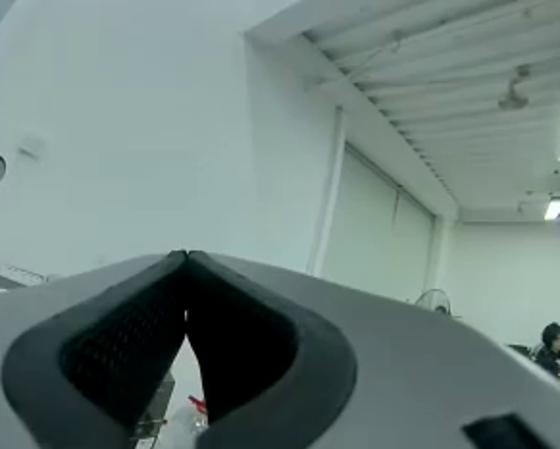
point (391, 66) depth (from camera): 204 centimeters
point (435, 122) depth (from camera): 275 centimeters
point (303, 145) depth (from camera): 211 centimeters
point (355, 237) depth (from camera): 319 centimeters
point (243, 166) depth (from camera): 170 centimeters
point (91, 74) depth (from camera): 95 centimeters
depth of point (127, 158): 117 centimeters
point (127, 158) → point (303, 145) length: 131 centimeters
